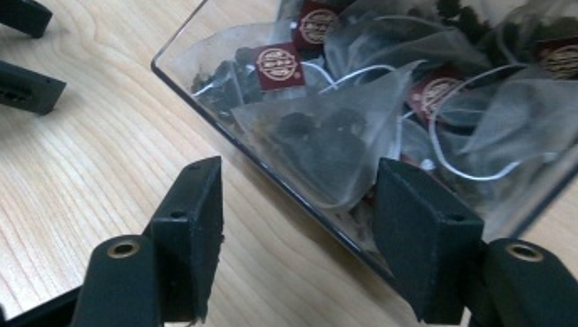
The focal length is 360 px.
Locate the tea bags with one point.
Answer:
(327, 128)

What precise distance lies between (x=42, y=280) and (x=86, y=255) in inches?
0.81

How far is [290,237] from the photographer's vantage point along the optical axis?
18.2 cm

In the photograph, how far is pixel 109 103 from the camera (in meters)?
0.226

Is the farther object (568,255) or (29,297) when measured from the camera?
(568,255)

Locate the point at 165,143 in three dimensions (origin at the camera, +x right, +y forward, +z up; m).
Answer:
(-0.073, 0.210, 0.012)

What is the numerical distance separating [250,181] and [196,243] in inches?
5.00

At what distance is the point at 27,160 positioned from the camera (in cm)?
19.4

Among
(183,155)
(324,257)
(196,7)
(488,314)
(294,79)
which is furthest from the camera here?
(196,7)

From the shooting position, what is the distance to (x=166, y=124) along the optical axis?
0.716 ft

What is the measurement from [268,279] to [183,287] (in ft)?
0.326

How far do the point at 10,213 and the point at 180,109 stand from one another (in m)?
0.108

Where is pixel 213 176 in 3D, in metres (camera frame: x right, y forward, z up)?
(-0.019, 0.092, -0.003)

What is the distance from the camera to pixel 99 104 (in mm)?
224

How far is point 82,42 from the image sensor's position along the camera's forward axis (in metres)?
0.260

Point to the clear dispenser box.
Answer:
(193, 52)

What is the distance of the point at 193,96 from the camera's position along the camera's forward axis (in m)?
0.145

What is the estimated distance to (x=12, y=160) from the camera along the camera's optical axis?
193 mm

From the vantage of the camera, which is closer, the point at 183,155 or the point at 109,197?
the point at 109,197
